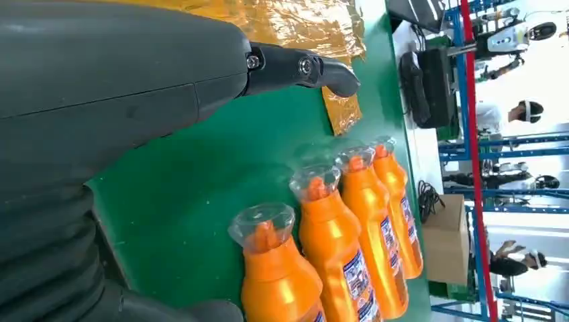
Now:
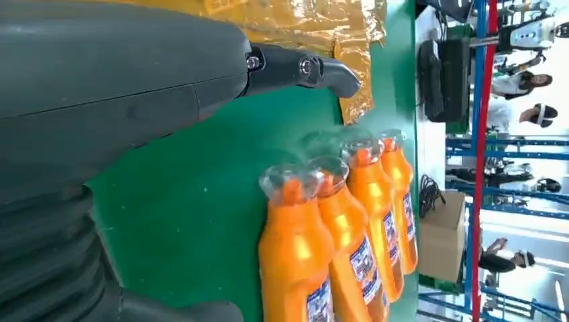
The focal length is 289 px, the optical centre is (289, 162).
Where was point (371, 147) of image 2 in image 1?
[362, 153]
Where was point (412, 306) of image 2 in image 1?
[425, 318]
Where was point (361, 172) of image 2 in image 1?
[354, 177]
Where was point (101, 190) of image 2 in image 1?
[112, 206]
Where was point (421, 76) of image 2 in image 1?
[405, 85]
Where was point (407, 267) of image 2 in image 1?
[413, 270]
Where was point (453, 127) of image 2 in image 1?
[445, 134]
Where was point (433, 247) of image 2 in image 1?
[438, 252]
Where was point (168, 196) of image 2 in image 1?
[173, 209]
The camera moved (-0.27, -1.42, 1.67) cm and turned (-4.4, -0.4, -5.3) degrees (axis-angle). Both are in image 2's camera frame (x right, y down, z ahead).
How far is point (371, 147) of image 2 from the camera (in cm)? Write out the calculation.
Match in image 1: (362, 153)
Lens distortion: small
Without the rotation = (362, 153) rotated by (4.4, 0.4, 5.3) degrees = (366, 138)
Parallax in y = 138 - 147 = -9 px, too small to triangulate
Depth ~ 40.1 cm
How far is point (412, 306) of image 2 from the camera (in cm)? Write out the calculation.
Match in image 1: (425, 318)
Lens distortion: small
Without the rotation = (425, 318) rotated by (4.4, 0.4, 5.3) degrees = (409, 302)
Parallax in y = 302 - 306 = -4 px, too small to triangulate
Depth ~ 87.0 cm
